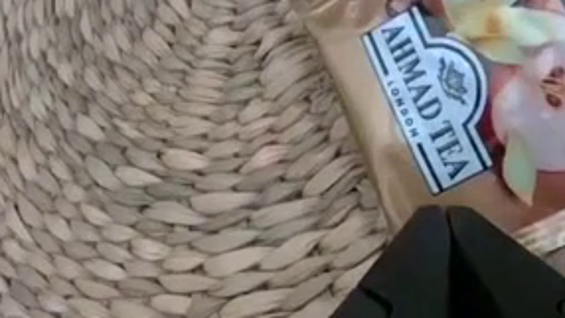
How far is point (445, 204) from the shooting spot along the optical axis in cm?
13.3

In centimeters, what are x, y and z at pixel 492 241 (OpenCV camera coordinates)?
(2.9, 1.1, 8.6)

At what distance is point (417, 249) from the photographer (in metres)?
0.086

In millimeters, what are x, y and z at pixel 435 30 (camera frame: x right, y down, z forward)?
(36, -30, 146)

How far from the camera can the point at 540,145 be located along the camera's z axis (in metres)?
0.128

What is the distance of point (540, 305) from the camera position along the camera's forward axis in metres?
0.068

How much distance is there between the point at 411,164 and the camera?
14.0cm

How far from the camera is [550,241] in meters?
0.123

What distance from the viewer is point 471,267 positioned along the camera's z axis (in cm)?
8.1

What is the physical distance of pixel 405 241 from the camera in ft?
0.290

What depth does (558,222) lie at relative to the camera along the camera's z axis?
0.123m
